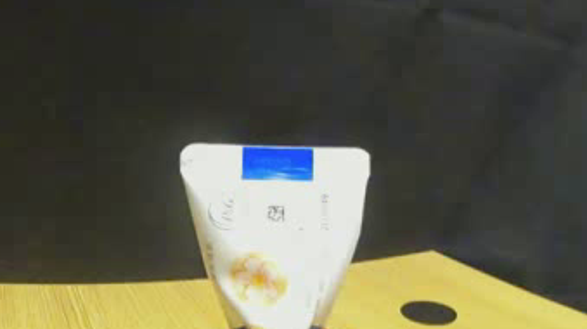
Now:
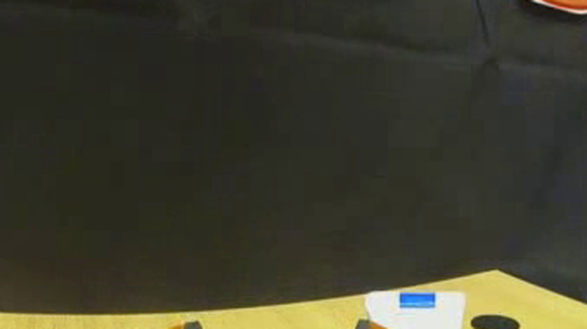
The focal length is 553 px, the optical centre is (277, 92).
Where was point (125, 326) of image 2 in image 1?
[6, 295]
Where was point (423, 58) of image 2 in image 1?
[350, 1]
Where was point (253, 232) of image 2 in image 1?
[147, 194]
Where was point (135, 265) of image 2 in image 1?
[13, 227]
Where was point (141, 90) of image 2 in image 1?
[16, 21]
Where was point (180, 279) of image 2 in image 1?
[69, 245]
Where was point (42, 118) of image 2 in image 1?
out of view
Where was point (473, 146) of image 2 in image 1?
[407, 107]
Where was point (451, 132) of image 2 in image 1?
[381, 89]
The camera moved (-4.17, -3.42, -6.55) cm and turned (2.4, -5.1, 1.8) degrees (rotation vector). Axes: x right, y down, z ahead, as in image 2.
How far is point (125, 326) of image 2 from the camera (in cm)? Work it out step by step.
Same point in image 1: (6, 295)
Lens distortion: too large to triangulate
Depth by eye ~ 46.7 cm
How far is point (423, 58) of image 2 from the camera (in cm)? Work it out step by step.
Same point in image 1: (350, 1)
Lens distortion: too large to triangulate
Depth by eye ~ 53.5 cm
